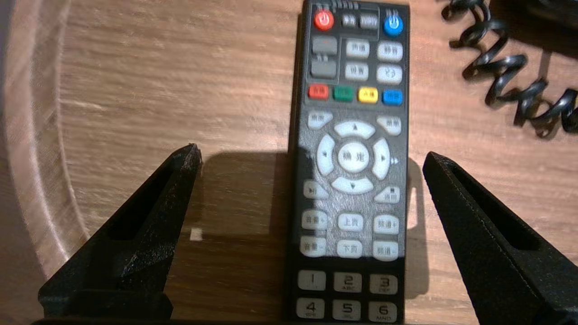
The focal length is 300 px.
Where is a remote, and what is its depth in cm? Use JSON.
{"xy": [346, 246], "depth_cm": 11.6}
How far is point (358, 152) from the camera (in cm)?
12.1
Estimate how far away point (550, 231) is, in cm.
14.9
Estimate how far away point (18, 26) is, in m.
0.136
